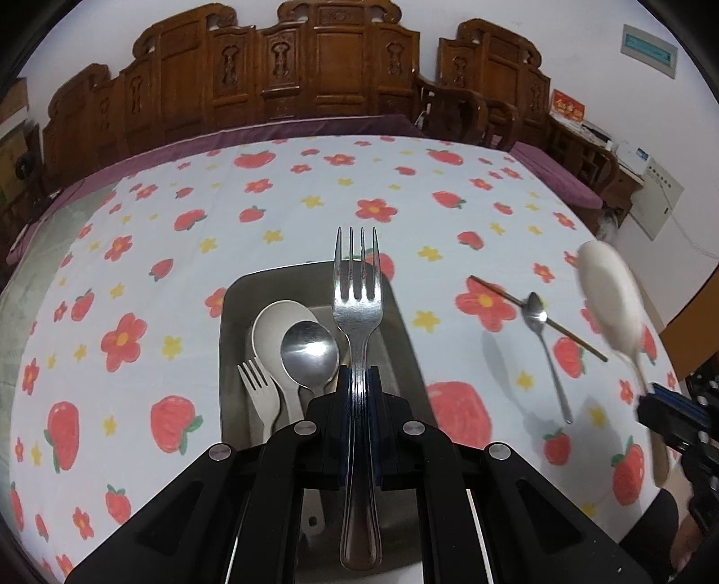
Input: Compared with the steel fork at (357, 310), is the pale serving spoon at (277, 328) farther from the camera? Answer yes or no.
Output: yes
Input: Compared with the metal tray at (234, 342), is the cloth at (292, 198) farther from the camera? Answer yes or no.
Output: yes
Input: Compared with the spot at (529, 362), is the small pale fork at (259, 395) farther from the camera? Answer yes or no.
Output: no
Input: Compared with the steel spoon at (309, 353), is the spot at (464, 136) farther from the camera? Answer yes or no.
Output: yes
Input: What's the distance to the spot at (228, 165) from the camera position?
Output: 431 mm
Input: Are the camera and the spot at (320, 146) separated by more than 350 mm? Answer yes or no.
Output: yes
